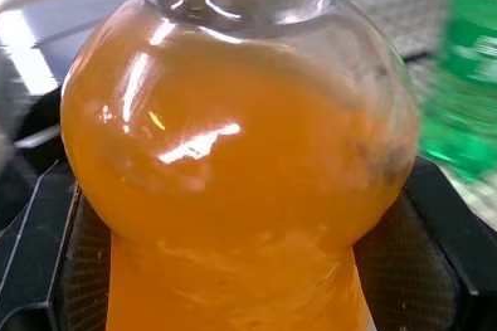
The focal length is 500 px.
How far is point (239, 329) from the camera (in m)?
0.08
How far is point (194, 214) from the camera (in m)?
0.06
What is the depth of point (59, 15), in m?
0.09
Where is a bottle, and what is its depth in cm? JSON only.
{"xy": [242, 116], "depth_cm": 6.1}
